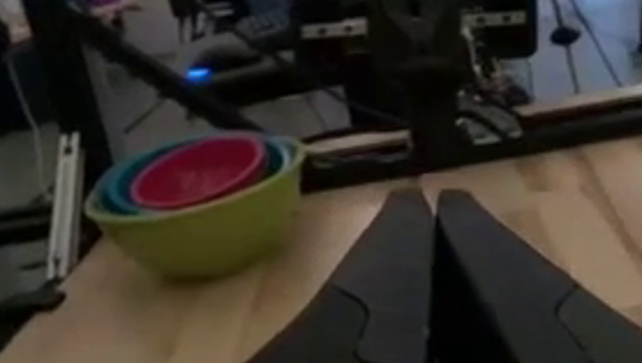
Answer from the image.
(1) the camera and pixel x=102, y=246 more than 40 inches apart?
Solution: no
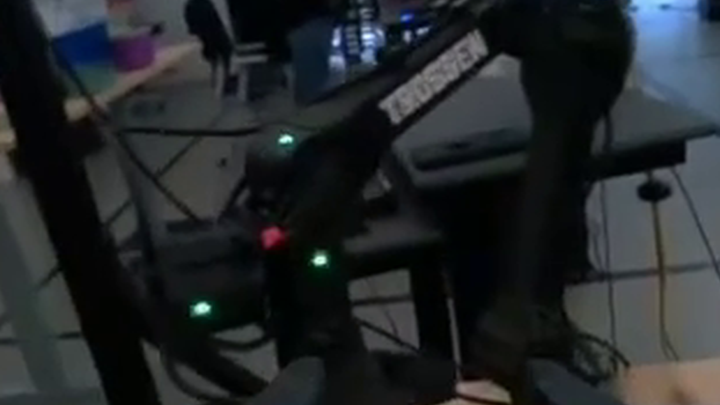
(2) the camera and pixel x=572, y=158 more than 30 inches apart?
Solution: no
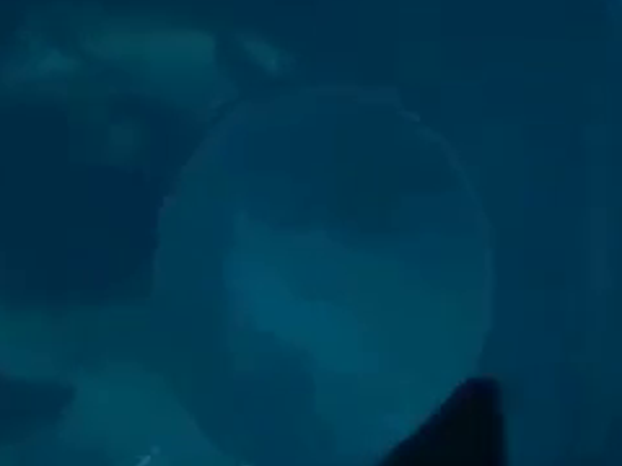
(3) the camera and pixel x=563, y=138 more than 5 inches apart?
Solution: no
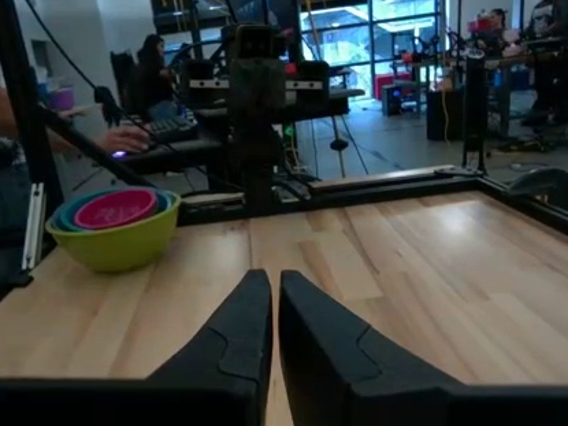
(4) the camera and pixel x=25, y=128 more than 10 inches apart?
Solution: yes
